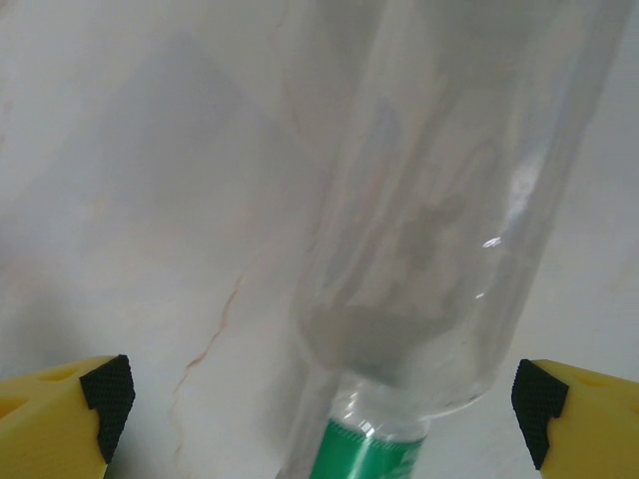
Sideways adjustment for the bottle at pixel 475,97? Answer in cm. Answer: 6 cm to the right
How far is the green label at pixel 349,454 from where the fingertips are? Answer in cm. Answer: 3 cm
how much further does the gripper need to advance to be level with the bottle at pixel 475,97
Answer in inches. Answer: 4 in
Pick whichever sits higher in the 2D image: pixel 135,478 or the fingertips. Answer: the fingertips
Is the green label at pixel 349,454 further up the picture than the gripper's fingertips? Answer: no
